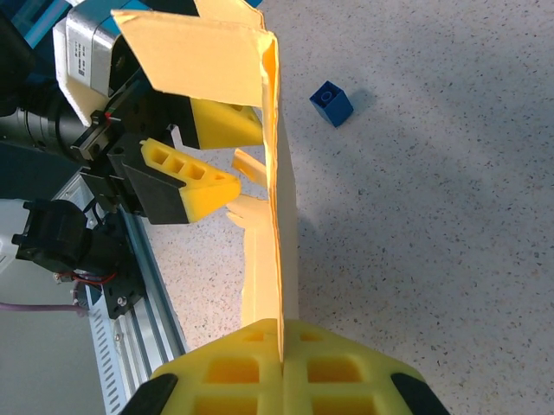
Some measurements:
In a camera frame with z pointing forward, is the z-offset from the tiny dark blue cube located at (331,103) to the thin card located at (273,173) positive or negative?
negative

If the camera were focused on the thin card located at (273,173), would switching to the tiny dark blue cube located at (331,103) mean focusing farther away?
yes

